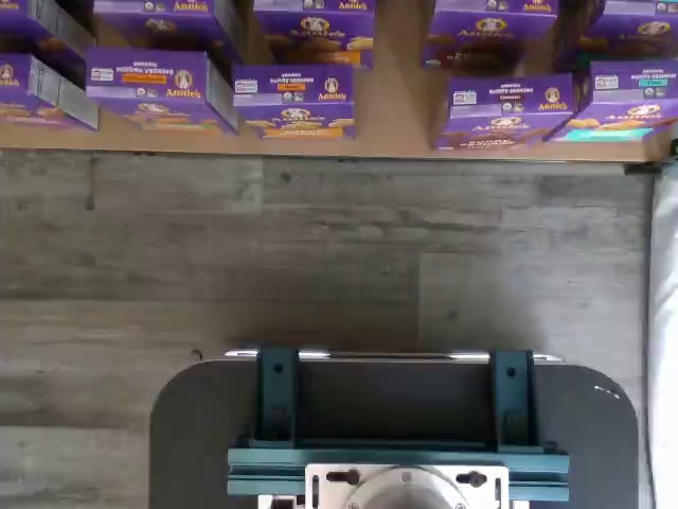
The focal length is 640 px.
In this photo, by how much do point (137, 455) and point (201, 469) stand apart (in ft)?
1.301

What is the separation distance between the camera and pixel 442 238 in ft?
3.259

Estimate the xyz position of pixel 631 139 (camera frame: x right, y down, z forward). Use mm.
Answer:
(398, -177, 902)

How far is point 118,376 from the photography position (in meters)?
1.011

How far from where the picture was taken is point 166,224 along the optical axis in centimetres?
100.9

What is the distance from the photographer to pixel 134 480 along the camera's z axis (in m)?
1.010

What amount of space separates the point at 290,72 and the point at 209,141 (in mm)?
254

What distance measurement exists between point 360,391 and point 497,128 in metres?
0.366

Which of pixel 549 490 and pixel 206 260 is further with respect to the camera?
pixel 206 260

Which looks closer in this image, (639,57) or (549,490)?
(549,490)

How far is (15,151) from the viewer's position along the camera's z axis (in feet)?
3.332

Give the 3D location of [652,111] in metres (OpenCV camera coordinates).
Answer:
(0.357, -0.181, 0.756)

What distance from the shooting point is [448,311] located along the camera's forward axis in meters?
0.994

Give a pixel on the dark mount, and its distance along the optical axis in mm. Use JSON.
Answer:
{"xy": [278, 398], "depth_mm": 644}

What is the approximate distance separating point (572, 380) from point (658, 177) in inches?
17.72

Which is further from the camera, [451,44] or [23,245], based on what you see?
[23,245]

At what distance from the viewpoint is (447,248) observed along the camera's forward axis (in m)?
0.993

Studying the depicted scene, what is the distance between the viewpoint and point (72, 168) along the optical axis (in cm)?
101.4
